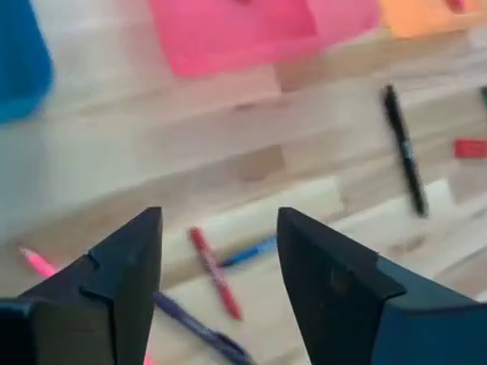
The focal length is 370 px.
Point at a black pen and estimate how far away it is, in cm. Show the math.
Pixel: (394, 117)
Edge pixels: (386, 87), (424, 216)
Span in pixels = sqrt((424 - 386)^2 + (216 - 87)^2) = 134 px
Real span ≈ 14.3 cm
Distance = focal length * real span / span in pixels = 370 * 14.3 / 134 = 39.5 cm
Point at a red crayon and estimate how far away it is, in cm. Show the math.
Pixel: (195, 232)
Edge pixels: (192, 227), (238, 320)
Span in pixels = sqrt((238 - 192)^2 + (320 - 227)^2) = 104 px
Real span ≈ 8.7 cm
Distance = focal length * real span / span in pixels = 370 * 8.7 / 104 = 31.0 cm
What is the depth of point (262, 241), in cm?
33.1
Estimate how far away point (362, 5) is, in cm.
33.7
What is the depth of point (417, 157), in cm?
40.2
